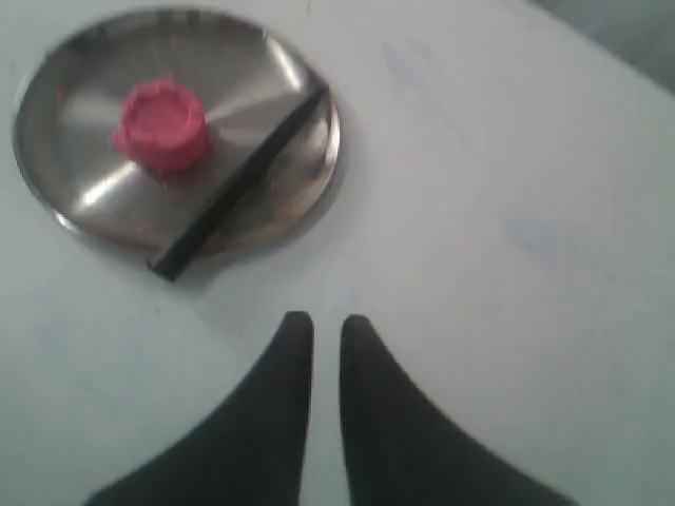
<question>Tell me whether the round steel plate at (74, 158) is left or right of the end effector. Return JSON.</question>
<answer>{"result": "left"}</answer>
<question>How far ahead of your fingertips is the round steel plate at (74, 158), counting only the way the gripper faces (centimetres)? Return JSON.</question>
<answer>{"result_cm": 36.0}</answer>
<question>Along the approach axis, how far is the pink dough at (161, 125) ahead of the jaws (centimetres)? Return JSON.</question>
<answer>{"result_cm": 34.9}</answer>
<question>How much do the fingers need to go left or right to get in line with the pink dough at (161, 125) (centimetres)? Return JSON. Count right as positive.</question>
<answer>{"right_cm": -14.4}</answer>
